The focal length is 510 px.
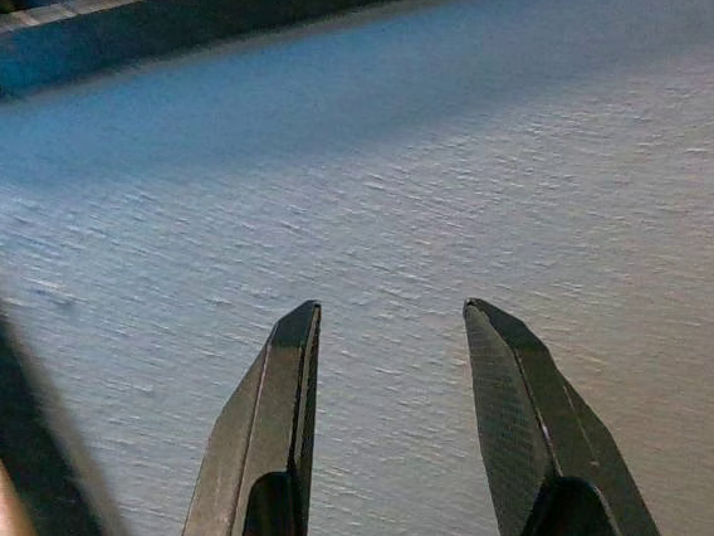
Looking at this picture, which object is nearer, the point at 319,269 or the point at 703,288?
the point at 319,269

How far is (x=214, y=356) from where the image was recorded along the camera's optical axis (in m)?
0.20

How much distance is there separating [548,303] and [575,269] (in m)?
0.02

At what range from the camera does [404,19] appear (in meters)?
0.18

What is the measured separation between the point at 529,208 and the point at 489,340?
0.447 feet

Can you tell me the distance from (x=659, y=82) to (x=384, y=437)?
19.2 cm

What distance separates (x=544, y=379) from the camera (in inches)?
3.15

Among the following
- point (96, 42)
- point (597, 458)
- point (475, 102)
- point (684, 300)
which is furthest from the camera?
point (684, 300)

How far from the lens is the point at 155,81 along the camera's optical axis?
0.17 meters

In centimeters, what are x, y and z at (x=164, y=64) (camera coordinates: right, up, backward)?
(-6.4, 6.8, -16.6)

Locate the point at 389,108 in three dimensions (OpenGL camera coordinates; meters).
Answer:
(0.012, 0.060, -0.192)

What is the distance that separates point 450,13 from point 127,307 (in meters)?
0.16

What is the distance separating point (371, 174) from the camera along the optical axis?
0.645 feet

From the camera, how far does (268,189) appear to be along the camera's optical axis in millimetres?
187

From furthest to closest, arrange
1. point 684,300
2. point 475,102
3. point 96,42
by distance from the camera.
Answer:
point 684,300
point 475,102
point 96,42

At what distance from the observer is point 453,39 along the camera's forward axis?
19.1cm

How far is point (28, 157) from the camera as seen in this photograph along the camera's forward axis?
0.16 m

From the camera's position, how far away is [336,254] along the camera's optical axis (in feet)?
0.66

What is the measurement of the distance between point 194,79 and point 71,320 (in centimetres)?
9.5

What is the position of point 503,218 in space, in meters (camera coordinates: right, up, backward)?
(0.061, 0.021, -0.215)

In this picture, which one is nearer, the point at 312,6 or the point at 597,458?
the point at 597,458

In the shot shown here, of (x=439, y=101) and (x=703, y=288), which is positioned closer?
(x=439, y=101)

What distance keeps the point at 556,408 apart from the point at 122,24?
16.6 centimetres
